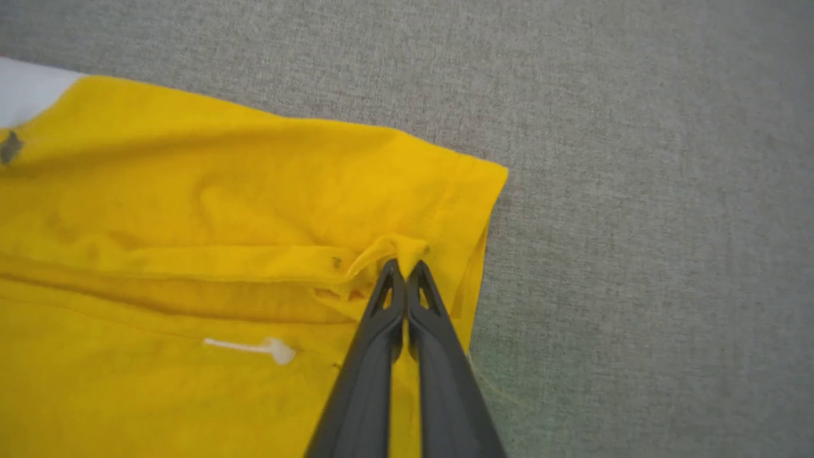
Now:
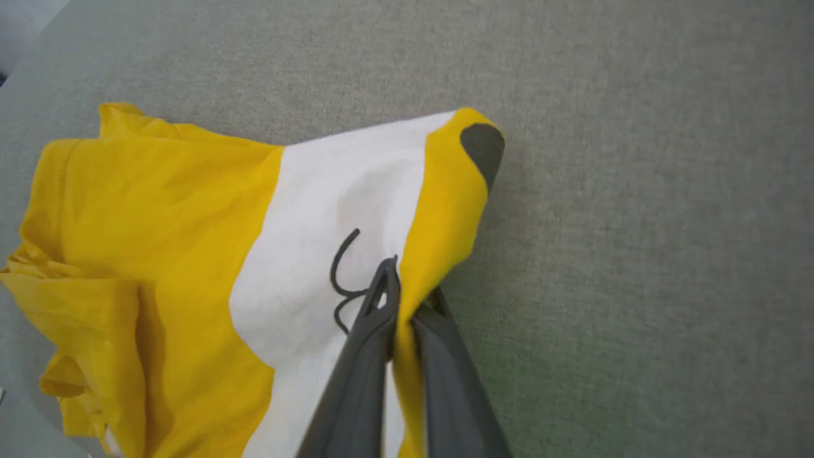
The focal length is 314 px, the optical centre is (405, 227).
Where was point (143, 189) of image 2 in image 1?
out of view
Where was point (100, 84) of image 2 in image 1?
out of view
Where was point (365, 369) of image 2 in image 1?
on the gripper
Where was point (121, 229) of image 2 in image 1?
out of view
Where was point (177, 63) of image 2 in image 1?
out of view
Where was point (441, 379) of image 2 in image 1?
on the gripper
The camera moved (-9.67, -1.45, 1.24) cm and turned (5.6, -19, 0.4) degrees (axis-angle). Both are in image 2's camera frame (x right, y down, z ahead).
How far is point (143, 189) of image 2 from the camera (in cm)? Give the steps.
Same point in image 1: out of view, so can't triangulate
Estimated depth: about 15.6 cm
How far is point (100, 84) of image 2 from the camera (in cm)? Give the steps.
Same point in image 1: out of view, so can't triangulate
Estimated depth: about 26.0 cm
